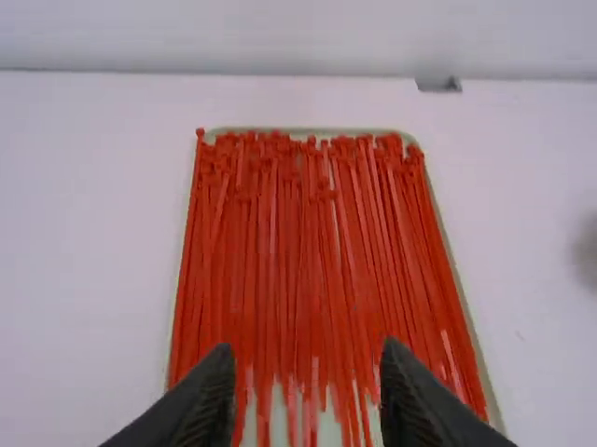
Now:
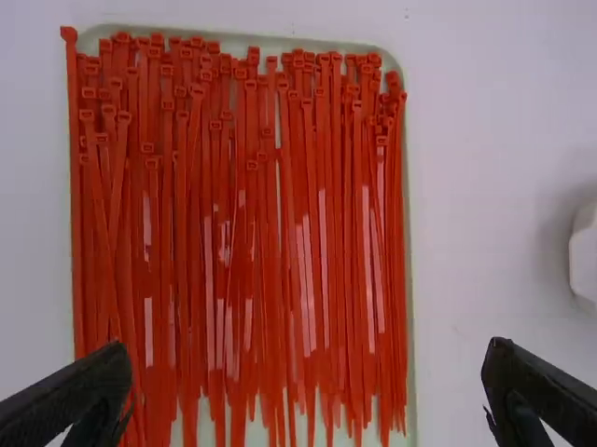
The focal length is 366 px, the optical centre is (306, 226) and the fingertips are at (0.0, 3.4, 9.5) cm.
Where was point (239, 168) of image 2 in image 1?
[304, 202]
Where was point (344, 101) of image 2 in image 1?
[378, 161]
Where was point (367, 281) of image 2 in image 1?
[419, 283]
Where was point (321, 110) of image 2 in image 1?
[362, 167]
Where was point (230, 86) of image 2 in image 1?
[297, 157]
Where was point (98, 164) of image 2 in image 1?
[208, 197]
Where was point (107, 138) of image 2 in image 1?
[216, 182]
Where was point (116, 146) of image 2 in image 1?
[220, 187]
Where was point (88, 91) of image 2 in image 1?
[207, 159]
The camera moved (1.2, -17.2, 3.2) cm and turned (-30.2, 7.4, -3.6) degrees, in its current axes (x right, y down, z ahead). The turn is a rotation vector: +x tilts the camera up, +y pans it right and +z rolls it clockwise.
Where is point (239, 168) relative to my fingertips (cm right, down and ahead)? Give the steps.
Match in image 1: (304, 202)
Lens distortion: small
With the camera's turn undone = (304, 202) rotated by (30.2, -7.4, 3.6) degrees = (259, -24)
Disparity in y = -24 - 168 = -192 px
Pixels from centre = -24 - 226 = -250 px
Depth = (focal length · move down - pixels from centre · move ahead) / disparity = (366 · (-17.2) - (-250) · 3.2) / (-192) = (-6295.2 - (-800)) / (-192) = -5495.2 / (-192) = 28.6 cm
Right of the camera = (x - centre x) · depth / focal length = (239 - 306) · 28.6 / 366 = -5.2 cm
Down from the camera = (y - centre y) · depth / focal length = (168 - 226) · 28.6 / 366 = -4.5 cm
Offset = (right, down, depth) - fingertips = (-5.2, -4.5, 28.6) - (0.0, 3.4, 9.5) = (-5.2, -7.9, 19.1) cm
Would closing now pinch that exact spot? no
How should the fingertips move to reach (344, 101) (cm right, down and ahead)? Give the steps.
Match in image 1: (378, 161)
Lens distortion: small
With the camera's turn undone = (378, 161) rotated by (30.2, -7.4, 3.6) degrees = (354, -75)
Disparity in y = -75 - 101 = -176 px
Pixels from centre = -75 - 226 = -301 px
Depth = (focal length · move down - pixels from centre · move ahead) / disparity = (366 · (-17.2) - (-301) · 3.2) / (-176) = (-6295.2 - (-963.2)) / (-176) = -5332 / (-176) = 30.3 cm
Right of the camera ≈ 3.2 cm
Down from the camera ≈ -10.5 cm
Offset = (right, down, depth) - fingertips = (3.2, -10.5, 30.3) - (0.0, 3.4, 9.5) = (3.2, -13.9, 20.8) cm
Would closing now pinch that exact spot? no
